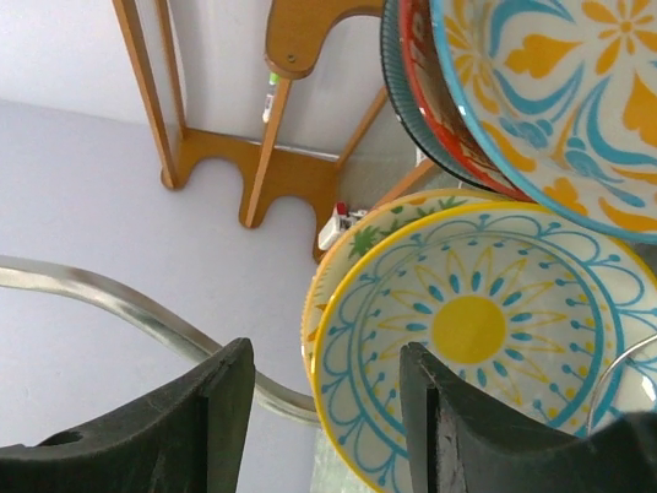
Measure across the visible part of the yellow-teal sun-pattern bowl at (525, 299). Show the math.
Real size ≈ 12.3 cm
Opposite edges: (317, 406), (644, 265)
Size in pixels = √((644 − 317)² + (406 − 265)²) = 356 px
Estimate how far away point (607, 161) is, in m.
0.147
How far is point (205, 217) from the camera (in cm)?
82.2
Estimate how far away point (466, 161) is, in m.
0.147
